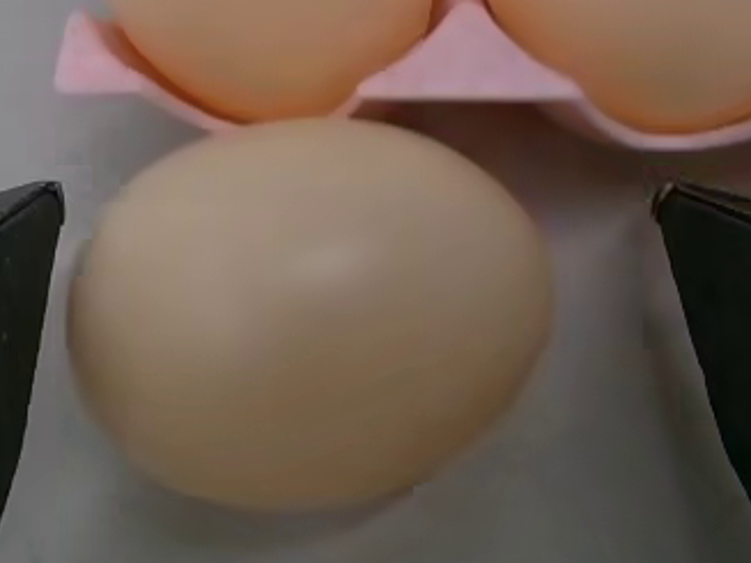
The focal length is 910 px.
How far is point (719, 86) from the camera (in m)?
0.087
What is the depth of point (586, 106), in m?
0.087
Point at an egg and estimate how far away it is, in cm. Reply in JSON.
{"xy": [308, 309], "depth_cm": 7.5}
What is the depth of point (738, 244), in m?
0.083
